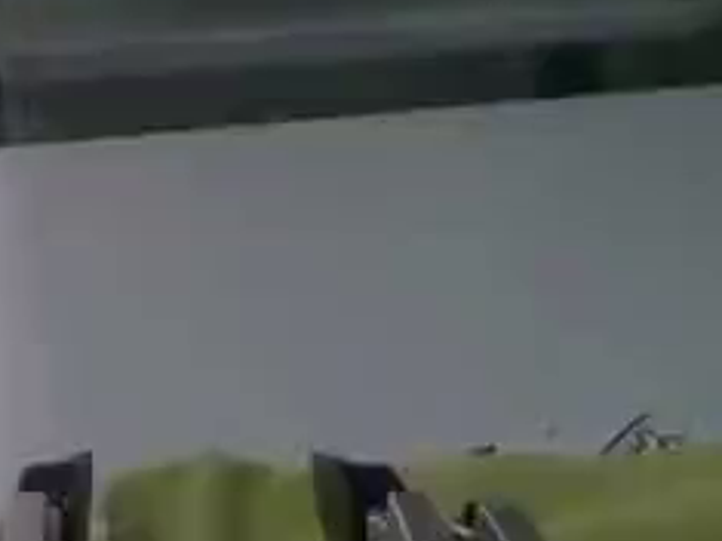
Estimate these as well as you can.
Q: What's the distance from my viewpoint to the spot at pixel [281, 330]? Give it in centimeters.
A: About 38.1 cm from the camera.
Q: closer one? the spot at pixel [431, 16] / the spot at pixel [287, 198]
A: The spot at pixel [287, 198], by the look of it.
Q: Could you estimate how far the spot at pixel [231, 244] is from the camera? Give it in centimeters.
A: It's 45.3 cm away.
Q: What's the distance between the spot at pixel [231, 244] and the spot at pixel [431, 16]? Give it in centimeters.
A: Straight line: 87.1 cm.
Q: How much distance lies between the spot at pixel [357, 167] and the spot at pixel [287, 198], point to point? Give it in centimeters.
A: Around 5.9 cm.
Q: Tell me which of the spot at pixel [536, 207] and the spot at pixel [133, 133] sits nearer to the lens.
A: The spot at pixel [536, 207] is closer.
